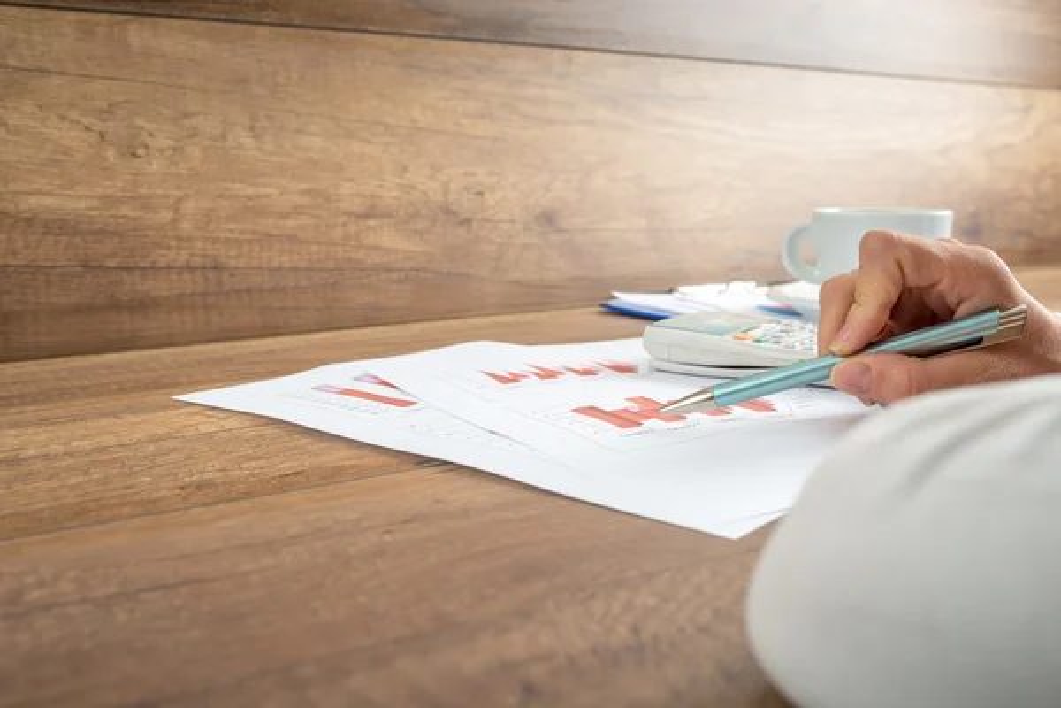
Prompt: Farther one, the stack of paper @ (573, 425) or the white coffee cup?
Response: white coffee cup

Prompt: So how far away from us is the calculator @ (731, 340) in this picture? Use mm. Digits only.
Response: 794

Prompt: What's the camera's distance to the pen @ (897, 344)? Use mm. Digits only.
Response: 709

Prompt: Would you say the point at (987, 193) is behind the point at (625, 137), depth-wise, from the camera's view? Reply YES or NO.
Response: YES

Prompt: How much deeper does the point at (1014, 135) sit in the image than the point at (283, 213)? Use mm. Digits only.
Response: 395

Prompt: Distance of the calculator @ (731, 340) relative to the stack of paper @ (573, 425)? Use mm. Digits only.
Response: 132

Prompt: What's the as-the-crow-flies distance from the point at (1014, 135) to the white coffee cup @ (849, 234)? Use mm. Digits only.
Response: 422

